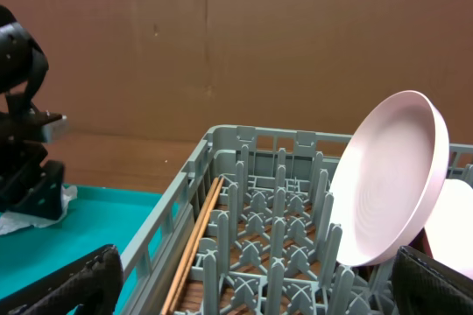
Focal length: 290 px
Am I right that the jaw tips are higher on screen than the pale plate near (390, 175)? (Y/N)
N
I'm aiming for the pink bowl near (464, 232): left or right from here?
right
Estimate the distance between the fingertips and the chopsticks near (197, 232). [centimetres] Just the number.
25.5
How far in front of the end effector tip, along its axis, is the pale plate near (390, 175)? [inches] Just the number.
7.2
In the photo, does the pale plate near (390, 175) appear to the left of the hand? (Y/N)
N
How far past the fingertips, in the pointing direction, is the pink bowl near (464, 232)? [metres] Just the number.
0.100
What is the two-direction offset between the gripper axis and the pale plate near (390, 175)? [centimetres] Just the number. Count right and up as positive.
(13.5, -6.5)
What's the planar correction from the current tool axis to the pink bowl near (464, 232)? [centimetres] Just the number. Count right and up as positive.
(15.8, -7.0)
